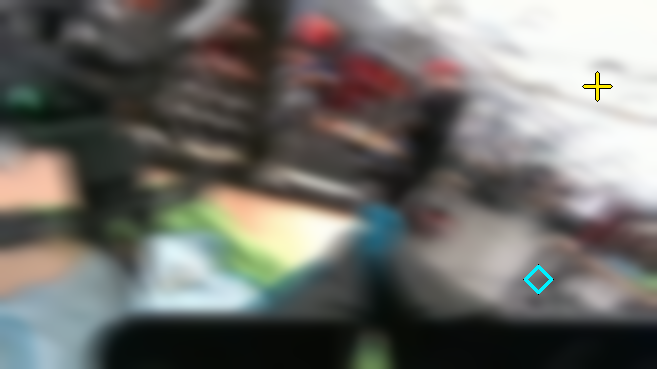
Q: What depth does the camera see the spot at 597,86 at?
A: About 4.37m
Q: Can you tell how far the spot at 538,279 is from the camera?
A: About 2.53m
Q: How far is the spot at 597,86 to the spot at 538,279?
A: About 3.38m
